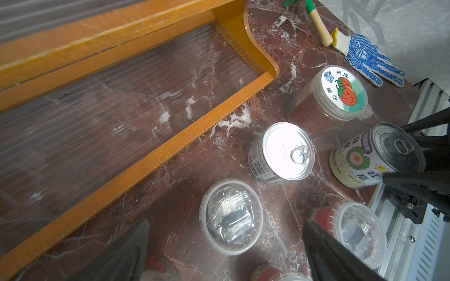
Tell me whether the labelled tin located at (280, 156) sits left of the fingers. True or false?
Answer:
false
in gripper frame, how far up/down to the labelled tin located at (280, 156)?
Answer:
2.3 centimeters down
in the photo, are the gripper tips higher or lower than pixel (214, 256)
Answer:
higher
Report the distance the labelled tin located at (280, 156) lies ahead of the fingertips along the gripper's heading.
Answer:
11.2 centimeters
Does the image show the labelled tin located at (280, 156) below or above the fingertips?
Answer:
above
